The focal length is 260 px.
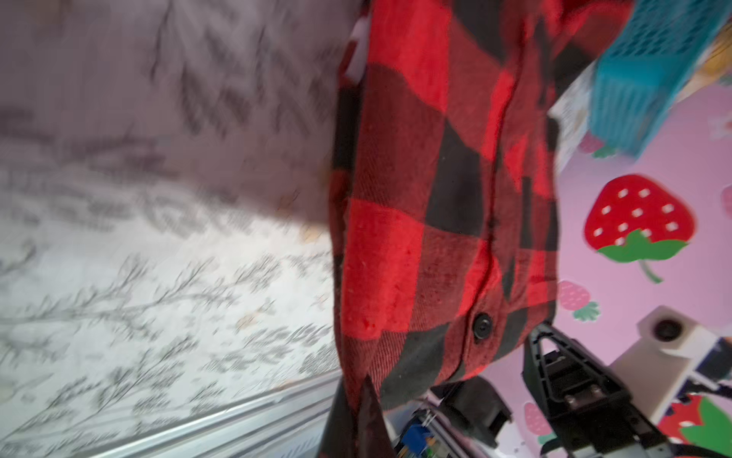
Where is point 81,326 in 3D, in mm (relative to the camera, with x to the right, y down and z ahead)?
(-118, 35, 109)

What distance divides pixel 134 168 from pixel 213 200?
1.19 inches

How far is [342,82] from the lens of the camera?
5.13 inches

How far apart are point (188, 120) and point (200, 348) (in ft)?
0.398

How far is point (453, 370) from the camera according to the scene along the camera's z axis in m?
0.162

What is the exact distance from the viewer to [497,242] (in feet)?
0.565

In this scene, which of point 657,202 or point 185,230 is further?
point 657,202

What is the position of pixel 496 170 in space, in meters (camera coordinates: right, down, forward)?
(0.089, -0.040, 0.162)

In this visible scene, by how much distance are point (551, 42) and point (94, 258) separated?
31.1 centimetres

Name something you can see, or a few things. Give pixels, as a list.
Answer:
- red shirt (416, 199)

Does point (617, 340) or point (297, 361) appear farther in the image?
point (617, 340)

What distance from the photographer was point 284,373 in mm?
226

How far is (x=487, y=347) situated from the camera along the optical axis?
18.3 cm

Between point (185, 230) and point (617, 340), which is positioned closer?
point (185, 230)

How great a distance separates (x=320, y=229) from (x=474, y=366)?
5.43 inches

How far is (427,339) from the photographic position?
13.1cm

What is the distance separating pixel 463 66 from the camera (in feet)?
0.423

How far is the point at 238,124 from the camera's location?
0.114 meters
